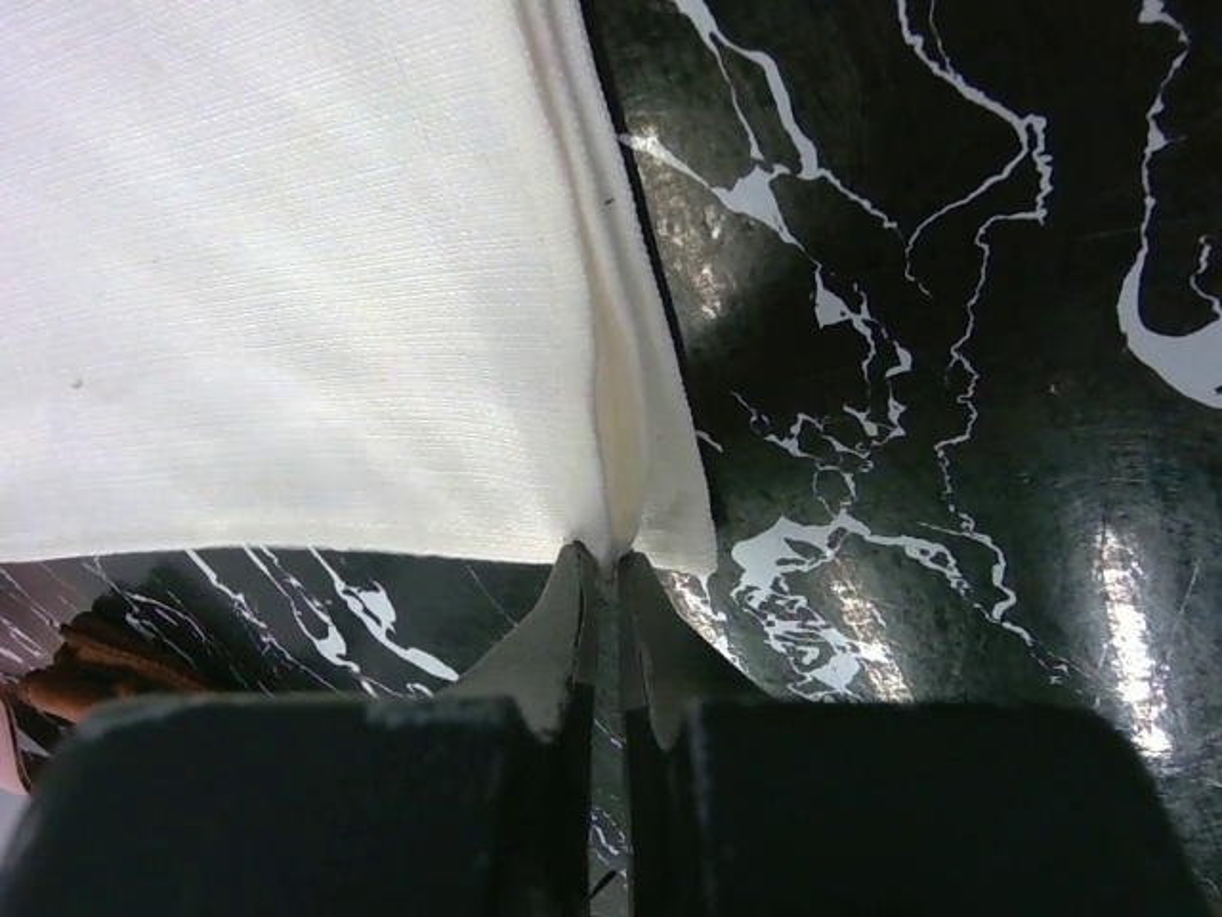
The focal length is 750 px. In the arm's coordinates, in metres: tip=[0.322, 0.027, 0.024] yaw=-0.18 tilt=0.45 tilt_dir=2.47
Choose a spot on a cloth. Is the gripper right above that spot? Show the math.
Cloth: pixel (329, 291)
Spot straight below the gripper: (609, 564)
Offset right in the picture ≈ -0.060 m
Offset up in the picture ≈ 0.046 m
Picture right, in the arm's axes = (cos(yaw), sin(yaw)) = (cos(-0.18), sin(-0.18)) = (0.984, -0.179)
Picture up, in the arm's axes = (-sin(yaw), cos(yaw)) = (0.179, 0.984)
Move = offset right · picture right + offset up · picture up = -0.060 · (0.984, -0.179) + 0.046 · (0.179, 0.984) = (-0.051, 0.056) m
New position = tip + move = (0.322, 0.027) + (-0.051, 0.056) = (0.271, 0.083) m
Length of the move = √((-0.051)² + 0.056²) = 0.076 m
Lined up (within 0.02 m)? 0.076 ≥ 0.02, so no
